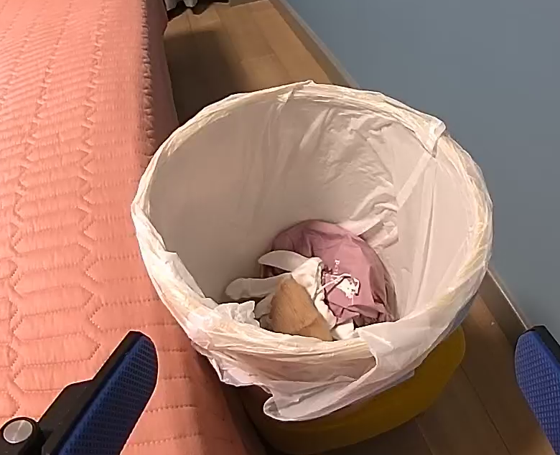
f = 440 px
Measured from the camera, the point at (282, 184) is 448 millimeters away.
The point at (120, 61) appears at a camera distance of 493 millimeters.
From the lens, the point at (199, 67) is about 1411 millimeters away.
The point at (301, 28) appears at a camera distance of 1397 millimeters.
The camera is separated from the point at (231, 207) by 429 millimeters.
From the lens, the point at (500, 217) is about 701 millimeters away.
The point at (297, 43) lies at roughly 1420 millimeters from the camera.
